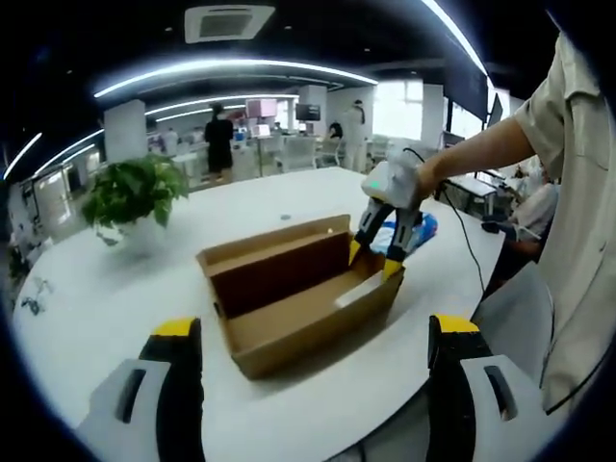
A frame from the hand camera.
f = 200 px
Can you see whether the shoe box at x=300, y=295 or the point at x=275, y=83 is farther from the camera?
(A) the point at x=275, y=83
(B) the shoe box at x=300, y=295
A
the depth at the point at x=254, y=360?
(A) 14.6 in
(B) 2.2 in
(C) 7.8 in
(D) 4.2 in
C
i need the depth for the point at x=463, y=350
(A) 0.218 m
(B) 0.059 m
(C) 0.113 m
B
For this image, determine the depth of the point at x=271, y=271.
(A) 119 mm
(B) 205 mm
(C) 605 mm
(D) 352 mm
D
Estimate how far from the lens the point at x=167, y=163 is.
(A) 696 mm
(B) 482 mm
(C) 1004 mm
B
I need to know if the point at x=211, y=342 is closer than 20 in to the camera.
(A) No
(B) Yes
B
